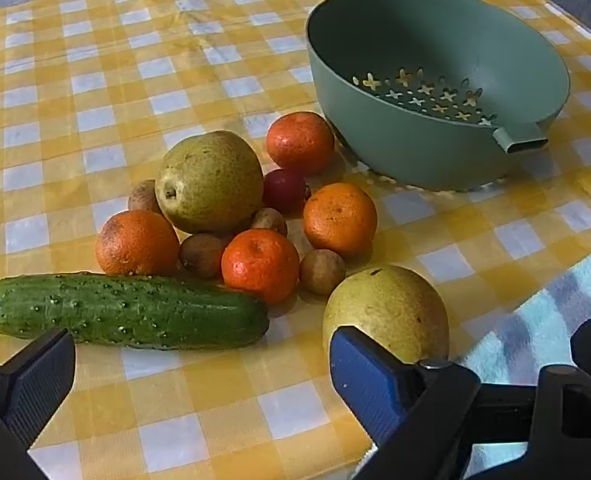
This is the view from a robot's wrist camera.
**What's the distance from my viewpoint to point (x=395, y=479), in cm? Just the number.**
7.1

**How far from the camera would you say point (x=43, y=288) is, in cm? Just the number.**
28.1

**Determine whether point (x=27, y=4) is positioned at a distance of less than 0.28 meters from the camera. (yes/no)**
no

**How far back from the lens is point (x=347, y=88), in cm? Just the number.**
33.7

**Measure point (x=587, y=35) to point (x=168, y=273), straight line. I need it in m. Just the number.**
0.553

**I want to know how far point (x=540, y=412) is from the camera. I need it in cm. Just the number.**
8.6

